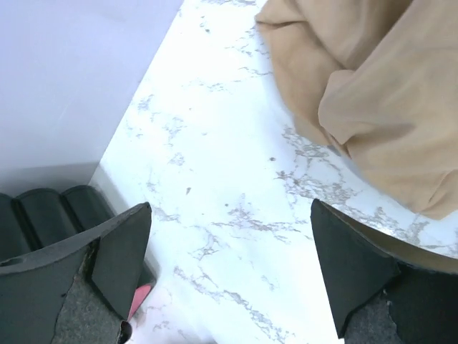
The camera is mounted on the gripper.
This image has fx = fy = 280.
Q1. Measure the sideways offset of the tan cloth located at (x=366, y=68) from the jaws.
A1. right: 0.079 m

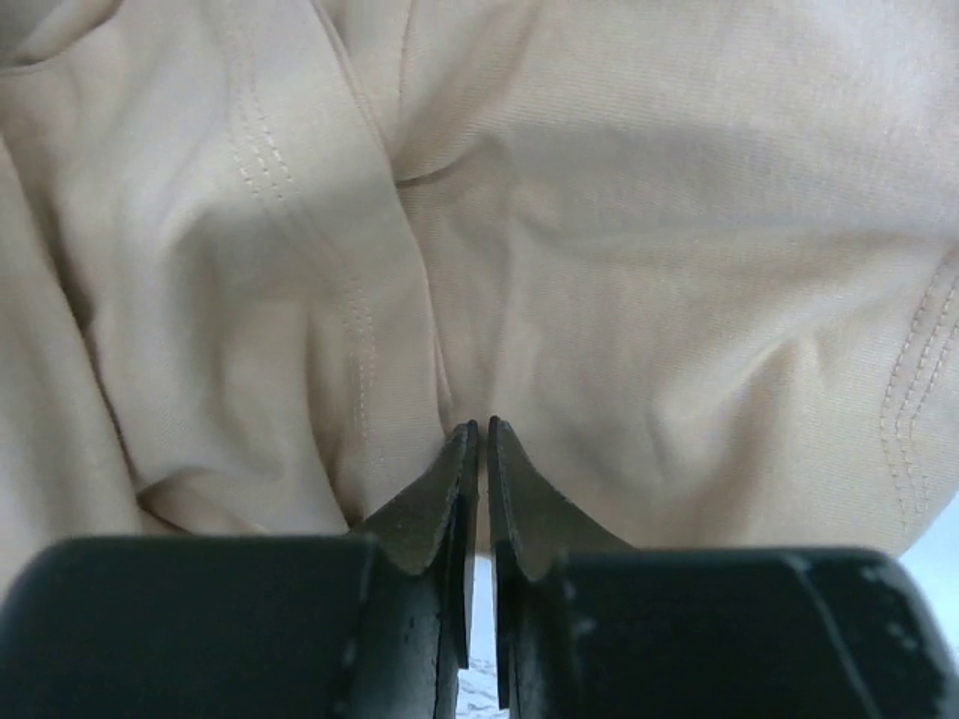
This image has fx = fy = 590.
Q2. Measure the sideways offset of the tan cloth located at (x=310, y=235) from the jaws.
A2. left: 0.037 m

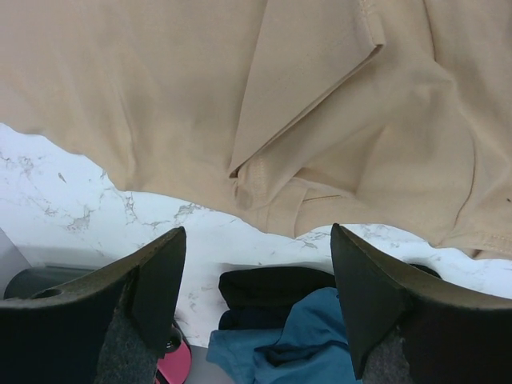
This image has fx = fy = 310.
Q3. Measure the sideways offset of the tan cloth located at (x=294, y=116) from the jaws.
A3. right: 0.022 m

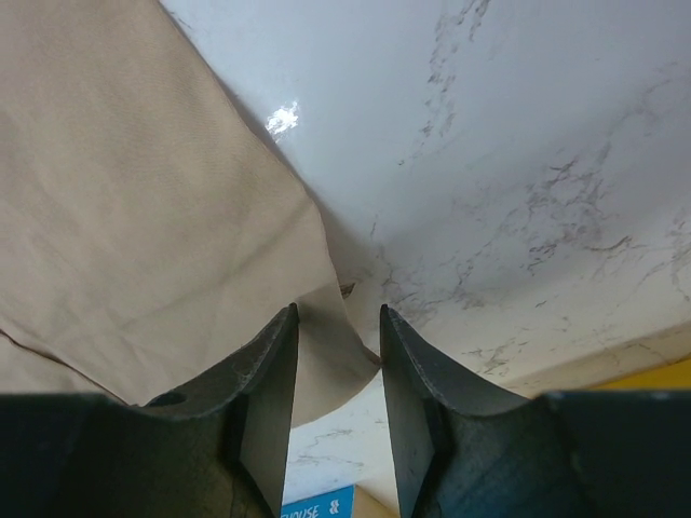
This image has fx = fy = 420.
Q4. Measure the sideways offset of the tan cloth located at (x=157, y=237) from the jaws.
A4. left: 0.066 m

